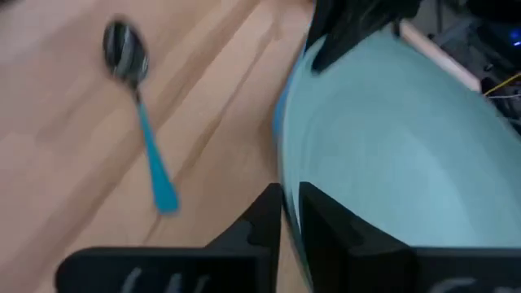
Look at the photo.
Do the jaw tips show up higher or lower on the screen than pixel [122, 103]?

lower

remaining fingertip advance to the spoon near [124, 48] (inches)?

6.6 in

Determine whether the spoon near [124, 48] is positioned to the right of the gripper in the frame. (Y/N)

N

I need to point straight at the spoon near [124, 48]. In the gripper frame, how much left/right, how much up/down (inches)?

5.5 in left and 2.2 in up

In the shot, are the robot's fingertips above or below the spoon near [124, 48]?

below

